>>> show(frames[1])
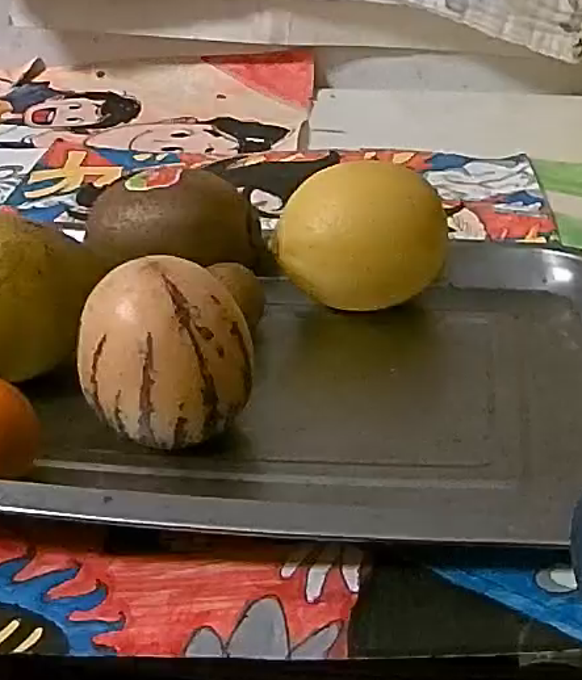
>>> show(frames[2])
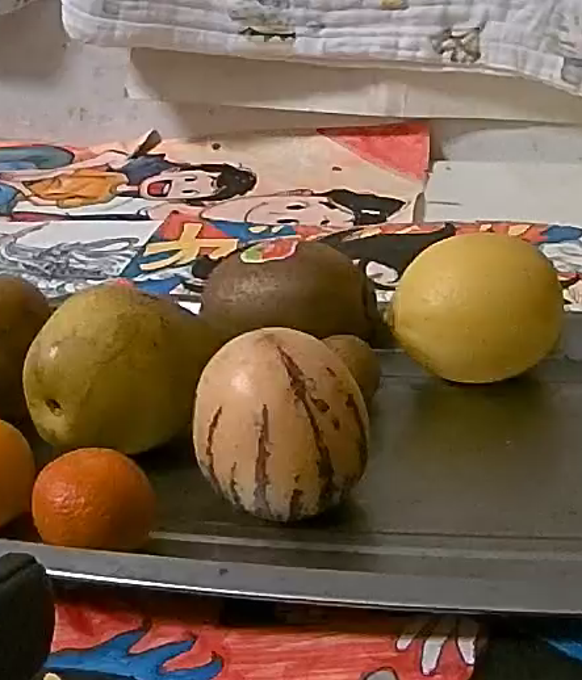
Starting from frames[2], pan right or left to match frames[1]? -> right
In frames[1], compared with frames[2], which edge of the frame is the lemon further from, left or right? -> right
